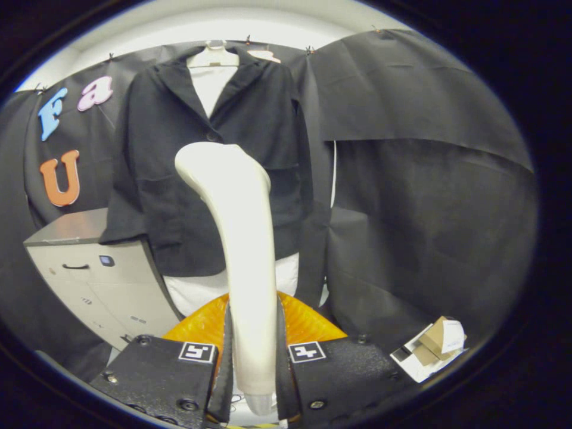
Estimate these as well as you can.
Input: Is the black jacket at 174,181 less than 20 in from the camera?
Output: Yes
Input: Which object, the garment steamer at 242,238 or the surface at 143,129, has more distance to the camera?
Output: The surface at 143,129, by depth.
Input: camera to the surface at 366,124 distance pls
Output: Close to 26.0 in.
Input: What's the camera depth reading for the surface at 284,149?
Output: 16.3 in.
